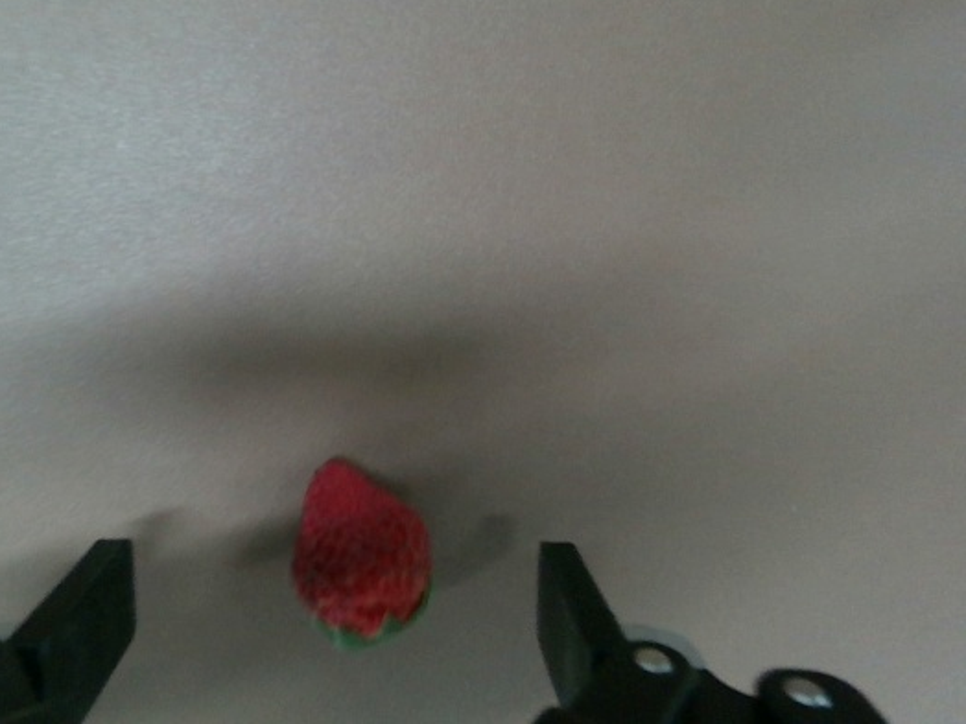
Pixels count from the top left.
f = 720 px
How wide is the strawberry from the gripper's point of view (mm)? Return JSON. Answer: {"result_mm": 33}
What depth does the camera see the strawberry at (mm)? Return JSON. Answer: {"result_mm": 150}
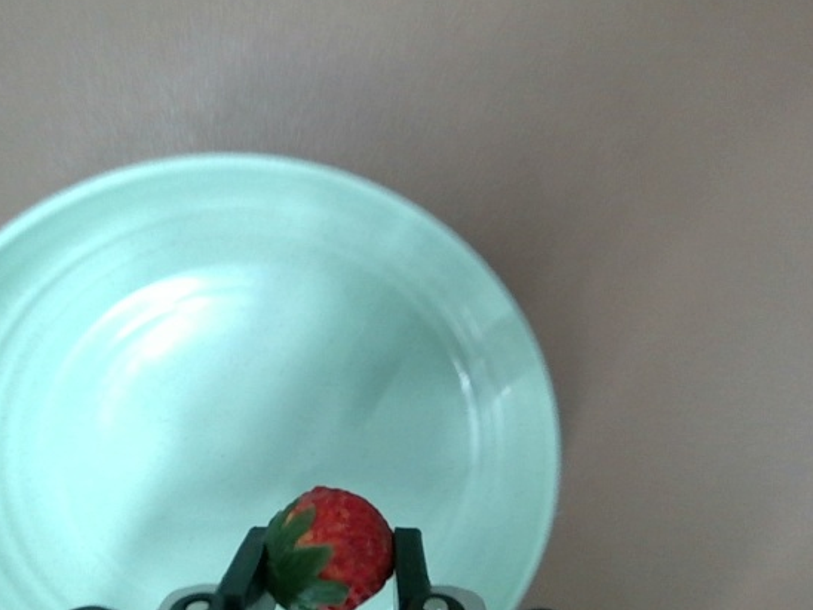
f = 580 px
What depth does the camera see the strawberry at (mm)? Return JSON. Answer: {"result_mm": 140}
